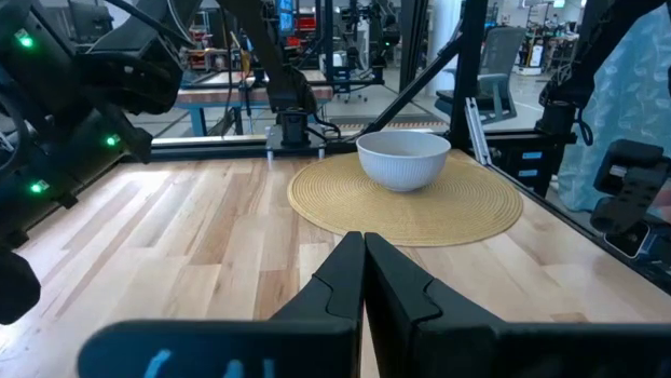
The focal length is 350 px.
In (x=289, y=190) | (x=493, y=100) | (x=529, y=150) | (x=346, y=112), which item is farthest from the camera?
(x=346, y=112)

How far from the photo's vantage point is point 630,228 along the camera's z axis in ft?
1.248

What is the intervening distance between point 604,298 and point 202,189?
0.572 meters

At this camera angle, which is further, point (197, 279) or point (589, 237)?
point (589, 237)

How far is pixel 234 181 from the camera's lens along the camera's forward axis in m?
0.632

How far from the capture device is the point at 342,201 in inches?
21.66

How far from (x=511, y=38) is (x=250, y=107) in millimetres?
2388

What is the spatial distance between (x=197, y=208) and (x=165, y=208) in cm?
5.1

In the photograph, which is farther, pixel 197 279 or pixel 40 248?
pixel 40 248

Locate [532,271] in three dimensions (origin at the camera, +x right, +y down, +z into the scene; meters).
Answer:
(0.217, 0.091, 0.382)

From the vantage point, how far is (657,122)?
152.4 cm

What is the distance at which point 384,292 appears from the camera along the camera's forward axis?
7.8 centimetres

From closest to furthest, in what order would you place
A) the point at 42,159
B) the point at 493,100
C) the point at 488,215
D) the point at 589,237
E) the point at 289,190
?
the point at 42,159 < the point at 589,237 < the point at 488,215 < the point at 289,190 < the point at 493,100

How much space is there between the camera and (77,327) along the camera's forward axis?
1.049ft

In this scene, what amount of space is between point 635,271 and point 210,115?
6.487 feet

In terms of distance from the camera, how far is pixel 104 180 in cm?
64.8

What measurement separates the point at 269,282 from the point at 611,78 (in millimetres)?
1973

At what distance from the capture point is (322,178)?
25.05 inches

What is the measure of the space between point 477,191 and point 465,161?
15.4 cm

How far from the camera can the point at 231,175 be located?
0.667 m

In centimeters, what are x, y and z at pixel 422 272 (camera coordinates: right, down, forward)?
(1.9, 1.8, 7.7)

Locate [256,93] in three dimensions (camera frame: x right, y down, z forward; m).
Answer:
(-0.379, -0.456, 1.668)

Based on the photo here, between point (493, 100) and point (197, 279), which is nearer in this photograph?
point (197, 279)
